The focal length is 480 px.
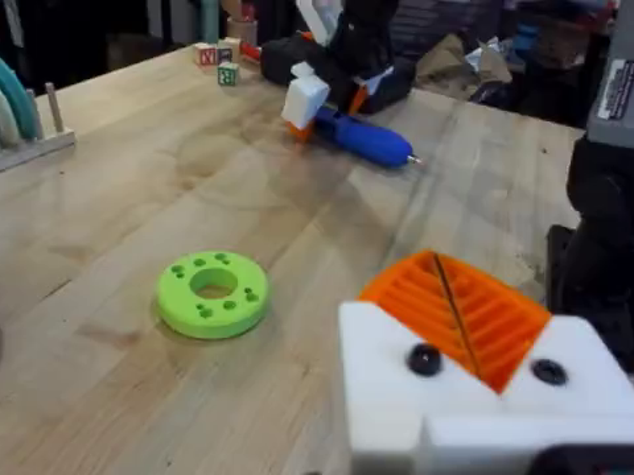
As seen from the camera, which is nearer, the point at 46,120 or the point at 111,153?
the point at 111,153

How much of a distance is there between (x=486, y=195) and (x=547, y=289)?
183 millimetres

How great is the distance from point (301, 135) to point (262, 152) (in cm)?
6.3

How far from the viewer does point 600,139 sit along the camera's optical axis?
1.294 feet

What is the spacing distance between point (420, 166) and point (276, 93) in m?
0.305

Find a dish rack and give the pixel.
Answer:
(16, 157)

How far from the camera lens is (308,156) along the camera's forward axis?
63.8 centimetres

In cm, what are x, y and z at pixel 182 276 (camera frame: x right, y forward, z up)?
(-10.9, 39.3, -3.2)

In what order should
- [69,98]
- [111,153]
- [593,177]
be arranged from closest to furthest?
[593,177] → [111,153] → [69,98]

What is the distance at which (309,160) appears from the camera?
0.632 meters

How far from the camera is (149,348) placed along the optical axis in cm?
35.0

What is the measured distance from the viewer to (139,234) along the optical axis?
18.06 inches

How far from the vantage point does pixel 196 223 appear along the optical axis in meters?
0.484

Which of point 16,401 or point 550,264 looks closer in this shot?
point 16,401

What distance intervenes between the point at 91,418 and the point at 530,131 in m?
0.786

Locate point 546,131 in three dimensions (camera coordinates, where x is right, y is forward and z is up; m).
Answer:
(0.397, 0.834, 0.184)

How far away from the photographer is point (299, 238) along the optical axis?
48.5 cm

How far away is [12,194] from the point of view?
48.5cm
